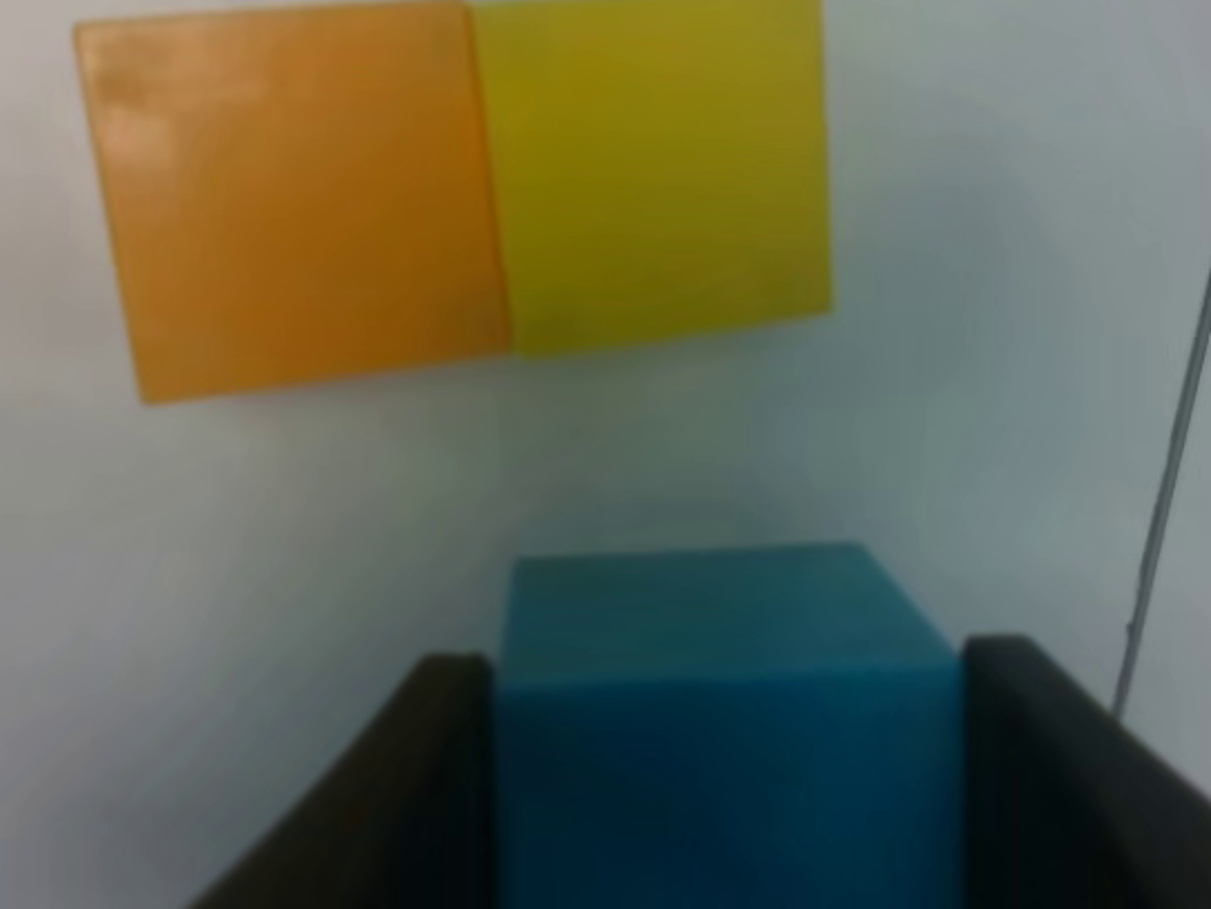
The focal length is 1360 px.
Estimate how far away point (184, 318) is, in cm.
14.9
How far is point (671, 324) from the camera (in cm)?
16.0
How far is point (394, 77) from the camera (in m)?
0.148
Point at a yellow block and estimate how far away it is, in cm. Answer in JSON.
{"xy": [651, 117], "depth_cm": 15.5}
